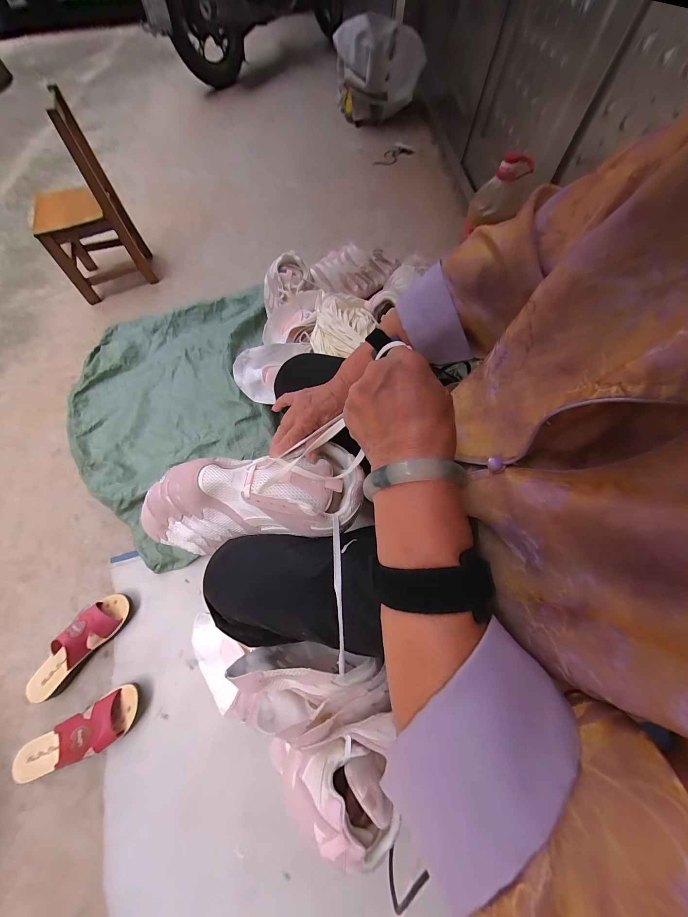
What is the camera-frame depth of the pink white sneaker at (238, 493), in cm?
40.2
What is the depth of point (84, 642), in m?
0.614
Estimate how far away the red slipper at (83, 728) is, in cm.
57.7
